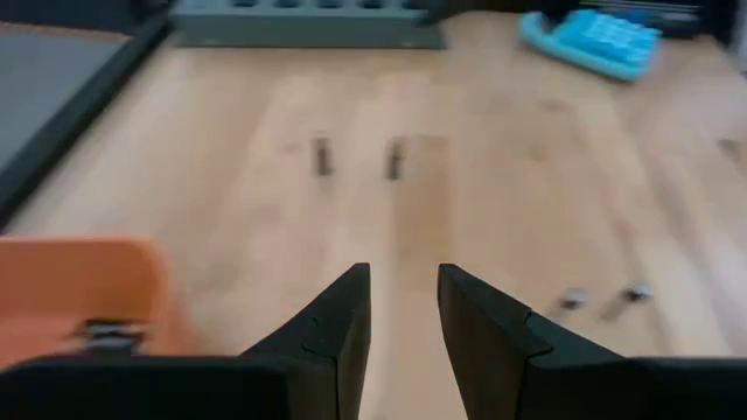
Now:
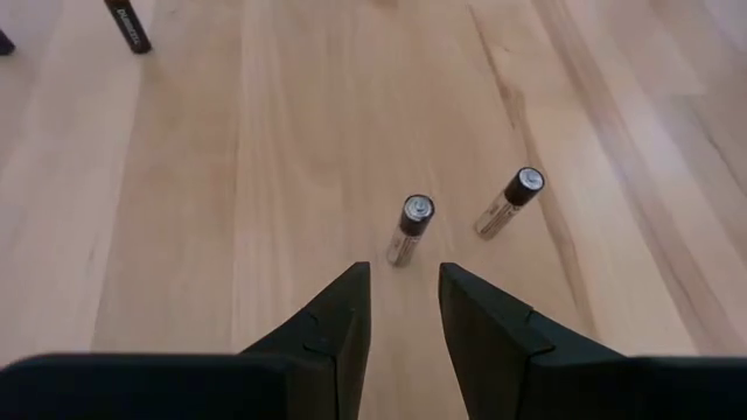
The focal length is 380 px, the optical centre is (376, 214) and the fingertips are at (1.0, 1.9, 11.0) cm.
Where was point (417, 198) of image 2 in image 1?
[576, 290]
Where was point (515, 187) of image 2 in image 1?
[630, 292]
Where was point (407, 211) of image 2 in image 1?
[569, 296]
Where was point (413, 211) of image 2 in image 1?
[574, 296]
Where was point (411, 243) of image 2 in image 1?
[565, 315]
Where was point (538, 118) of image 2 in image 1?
[644, 246]
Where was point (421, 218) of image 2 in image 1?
[577, 301]
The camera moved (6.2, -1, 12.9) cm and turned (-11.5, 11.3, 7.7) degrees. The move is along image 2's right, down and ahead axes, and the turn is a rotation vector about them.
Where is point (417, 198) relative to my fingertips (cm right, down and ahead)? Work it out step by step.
Match in image 1: (576, 290)
Lens distortion: small
With the camera's turn undone = (576, 290) rotated by (11.5, -11.3, -7.7) degrees = (489, 190)
Parallax in x = 489 - 417 = 72 px
Pixels from centre = 489 - 376 = 113 px
Depth = (focal length * move right - pixels from centre * move ahead) / parallax = (380 * 6.2 - 113 * 12.9) / 72 = (2356 - 1457.7) / 72 = 898.3 / 72 = 12.5 cm
Right of the camera = (x - centre x) * depth / focal length = (417 - 376) * 12.5 / 380 = 1.3 cm
Down from the camera = (y - centre y) * depth / focal length = (198 - 214) * 12.5 / 380 = -0.5 cm
From the fingertips = (right, down, depth) - fingertips = (1.3, -0.5, 12.5) - (1.0, 1.9, 11.0) = (0.3, -2.4, 1.5) cm
Is that point where the fingertips would close? no
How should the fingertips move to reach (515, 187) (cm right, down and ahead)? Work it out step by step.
Match in image 1: (630, 292)
Lens distortion: small, but the parallax is too slight for a reliable depth
Estimated depth: about 13.6 cm
Right of the camera = (x - centre x) * depth / focal length = (515 - 376) * 13.6 / 380 = 5.0 cm
Down from the camera = (y - centre y) * depth / focal length = (187 - 214) * 13.6 / 380 = -1.0 cm
From the fingertips = (right, down, depth) - fingertips = (5.0, -1.0, 13.6) - (1.0, 1.9, 11.0) = (4.0, -2.9, 2.6) cm
Is that point where the fingertips would close? no
